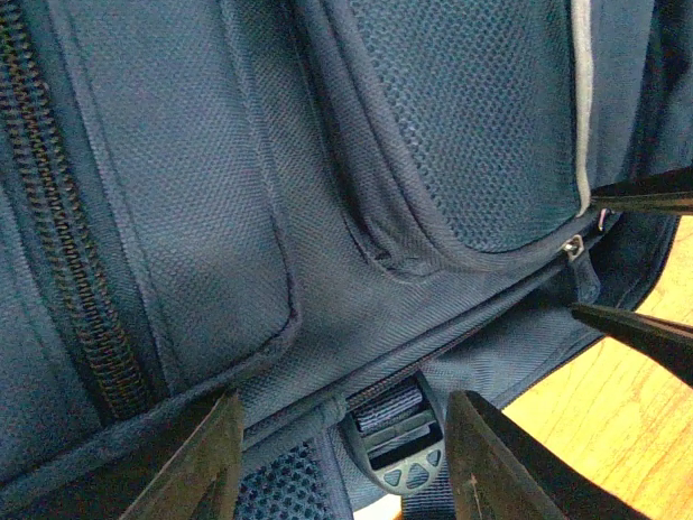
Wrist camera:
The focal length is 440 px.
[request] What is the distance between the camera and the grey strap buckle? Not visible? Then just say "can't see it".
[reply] 0.14 m
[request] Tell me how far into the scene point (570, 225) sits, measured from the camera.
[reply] 0.15 m
